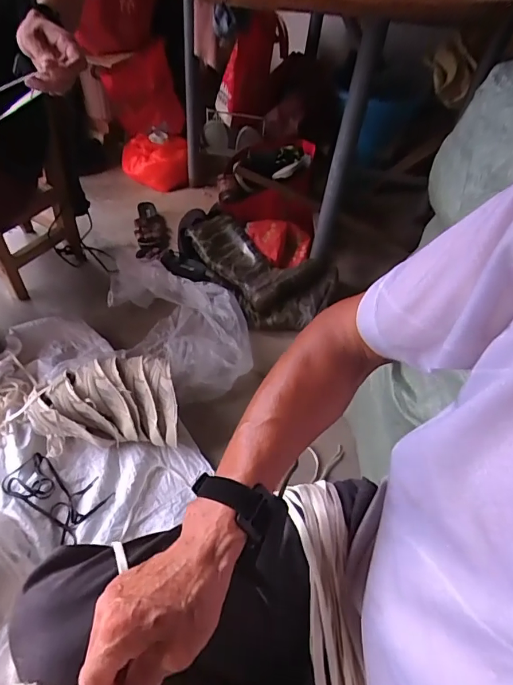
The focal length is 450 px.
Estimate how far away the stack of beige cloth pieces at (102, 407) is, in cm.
101.9
